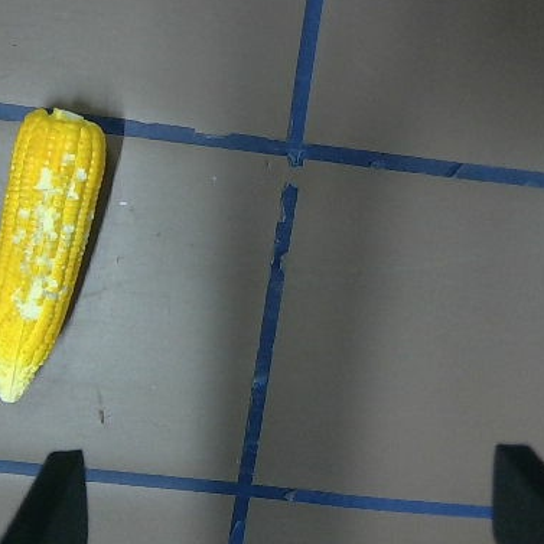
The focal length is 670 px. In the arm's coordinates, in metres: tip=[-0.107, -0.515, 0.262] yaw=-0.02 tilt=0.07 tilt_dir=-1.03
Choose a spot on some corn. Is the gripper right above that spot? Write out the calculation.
Corn: pixel (59, 149)
Spot straight below the gripper: (237, 241)
Gap right in the picture ≈ -0.096 m
Gap up in the picture ≈ 0.063 m
Picture right, in the arm's axes = (cos(yaw), sin(yaw)) = (cos(-0.02), sin(-0.02)) = (1.000, -0.020)
Picture up, in the arm's axes = (-sin(yaw), cos(yaw)) = (0.020, 1.000)
Move = gap right · picture right + gap up · picture up = -0.096 · (1.000, -0.020) + 0.063 · (0.020, 1.000) = (-0.095, 0.065) m
Goal = tip + move = (-0.107, -0.515) + (-0.095, 0.065) = (-0.202, -0.450) m
Length of the move = √((-0.095)² + 0.065²) = 0.115 m
Lined up (within 0.02 m)? 0.115 ≥ 0.02, so no
